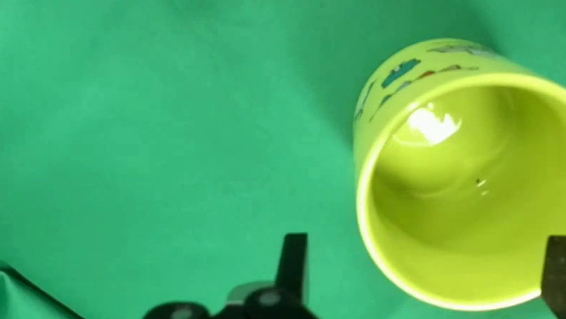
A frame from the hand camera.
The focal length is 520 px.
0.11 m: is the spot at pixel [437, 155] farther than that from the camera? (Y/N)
Y
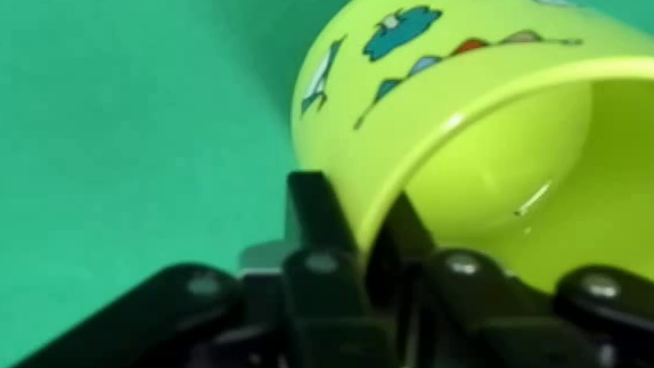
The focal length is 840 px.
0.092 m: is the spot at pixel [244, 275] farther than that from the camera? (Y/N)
Y
